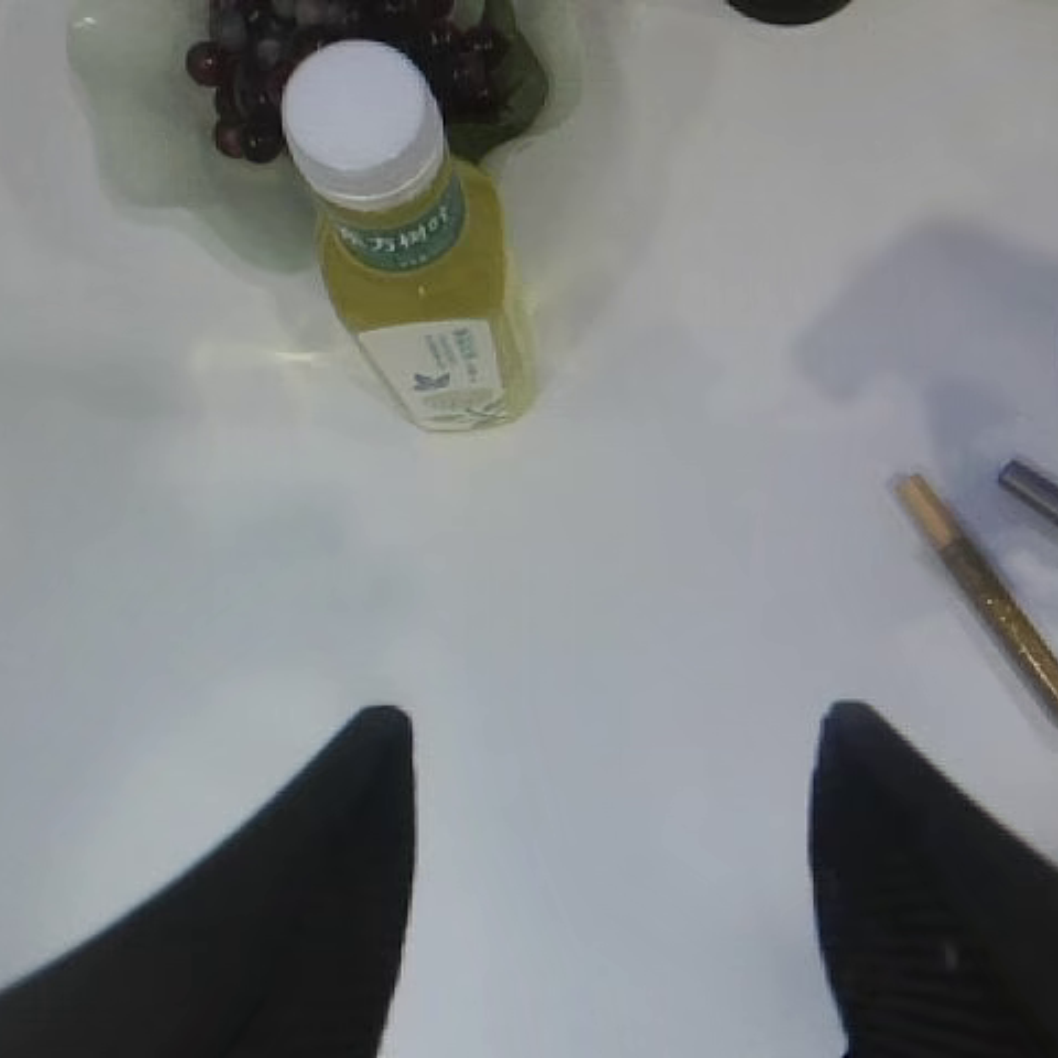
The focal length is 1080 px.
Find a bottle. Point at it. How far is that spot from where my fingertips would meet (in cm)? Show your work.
Where the fingertips would meet: at (614, 778), depth ≈ 12.0 cm
Bottle: at (413, 258), depth ≈ 32.5 cm
Forward = object depth − fingertip depth = 32.5 − 12.0 = 20.5 cm
Right of the fingertips ≈ -5.6 cm
Down from the fingertips ≈ -10.2 cm
Straight-line distance = √(forward² + right² + down²) = √(20.5² + (-5.6)² + (-10.2)²) = 23.6 cm
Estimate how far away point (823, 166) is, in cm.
49.8
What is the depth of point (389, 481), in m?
0.470
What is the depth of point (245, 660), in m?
0.454
